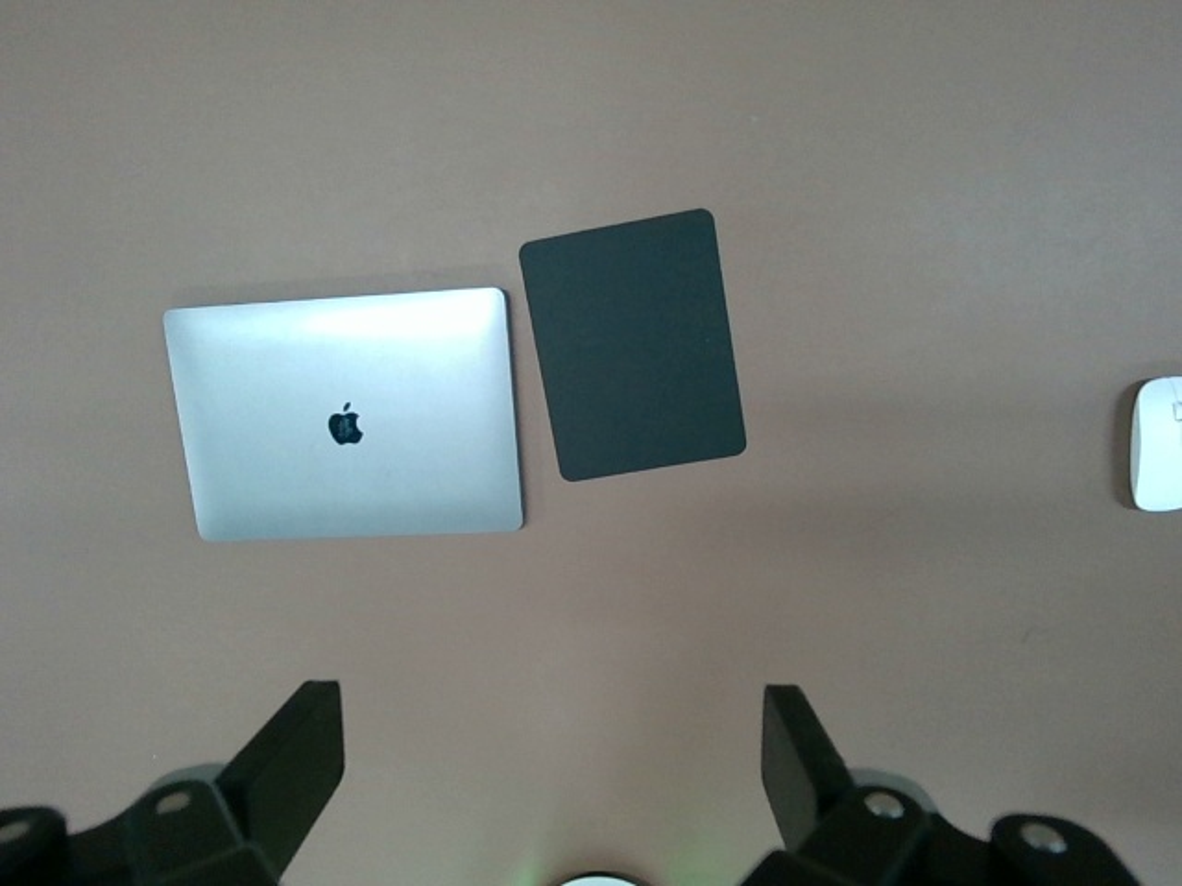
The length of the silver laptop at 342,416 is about 30.4 cm.
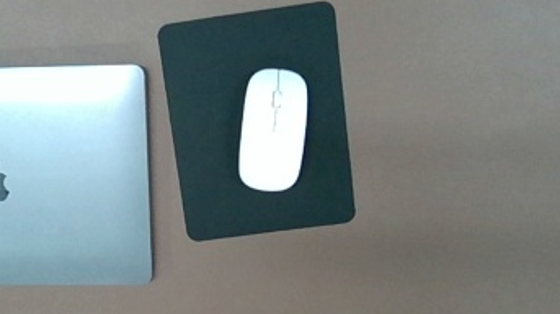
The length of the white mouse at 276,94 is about 10.9 cm.
